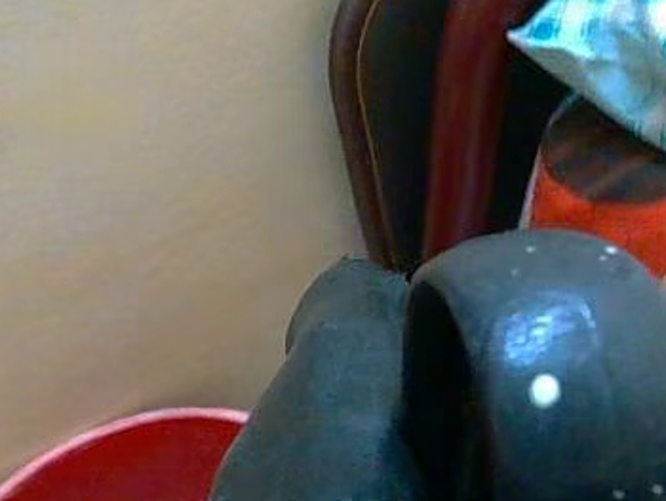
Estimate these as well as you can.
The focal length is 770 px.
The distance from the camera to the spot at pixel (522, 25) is 44.2 cm.
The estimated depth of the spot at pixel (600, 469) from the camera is 6.0 cm.
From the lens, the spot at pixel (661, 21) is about 37.6 cm away.
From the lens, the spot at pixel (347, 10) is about 48.2 cm away.
